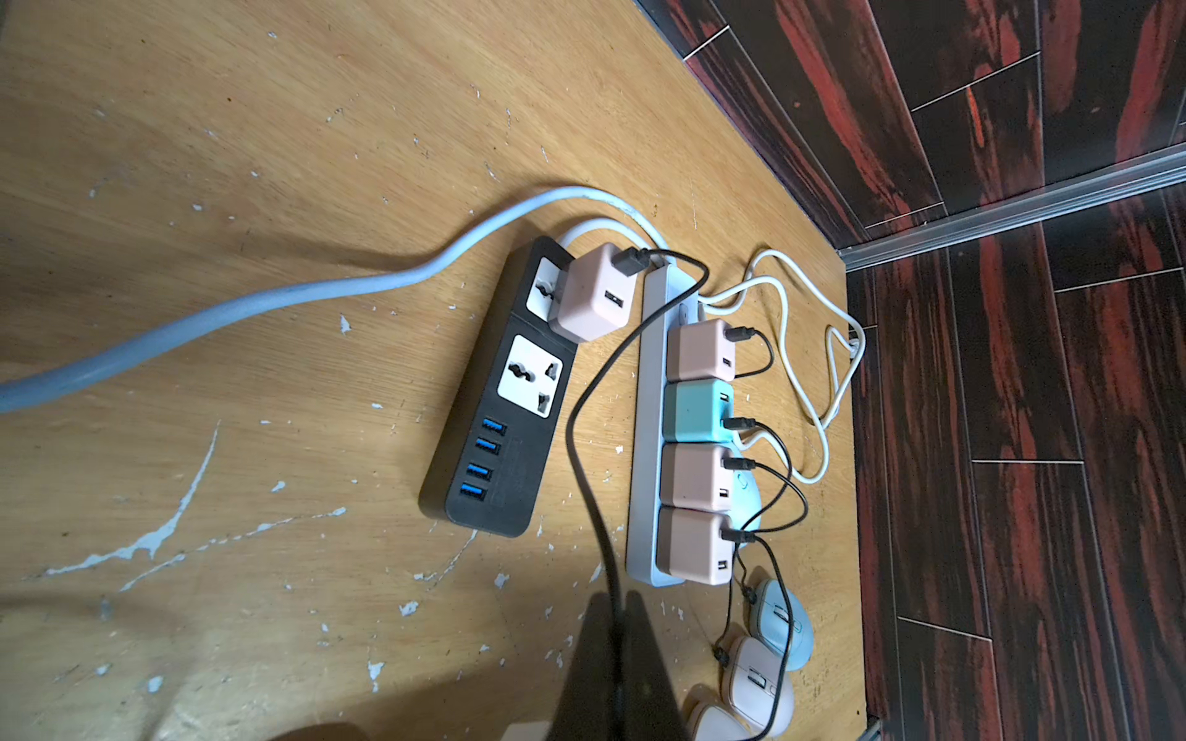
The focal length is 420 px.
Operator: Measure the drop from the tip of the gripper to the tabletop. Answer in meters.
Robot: ~0.150 metres
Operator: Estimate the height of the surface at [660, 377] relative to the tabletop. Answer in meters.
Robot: ~0.027 metres
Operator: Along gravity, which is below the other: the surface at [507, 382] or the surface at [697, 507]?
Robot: the surface at [507, 382]
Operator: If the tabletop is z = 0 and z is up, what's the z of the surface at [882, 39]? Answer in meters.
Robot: ~0.152 metres
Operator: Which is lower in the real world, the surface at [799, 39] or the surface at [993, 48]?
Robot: the surface at [799, 39]
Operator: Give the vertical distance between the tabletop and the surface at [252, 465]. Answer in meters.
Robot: ~0.000 metres
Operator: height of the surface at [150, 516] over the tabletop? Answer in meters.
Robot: ~0.000 metres
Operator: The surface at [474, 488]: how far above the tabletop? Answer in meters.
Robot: ~0.028 metres
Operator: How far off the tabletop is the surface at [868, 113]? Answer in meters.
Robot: ~0.116 metres
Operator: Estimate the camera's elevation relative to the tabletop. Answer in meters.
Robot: ~0.223 metres
